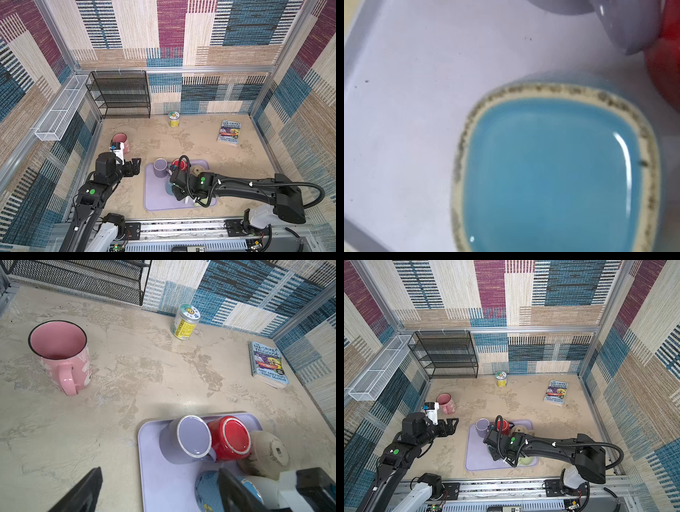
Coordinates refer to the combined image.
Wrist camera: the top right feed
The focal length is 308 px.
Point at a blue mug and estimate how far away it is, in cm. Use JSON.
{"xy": [554, 194], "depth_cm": 7.4}
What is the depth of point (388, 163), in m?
0.20
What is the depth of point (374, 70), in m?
0.20
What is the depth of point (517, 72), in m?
0.18
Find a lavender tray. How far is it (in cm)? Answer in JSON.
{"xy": [384, 86], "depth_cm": 19.5}
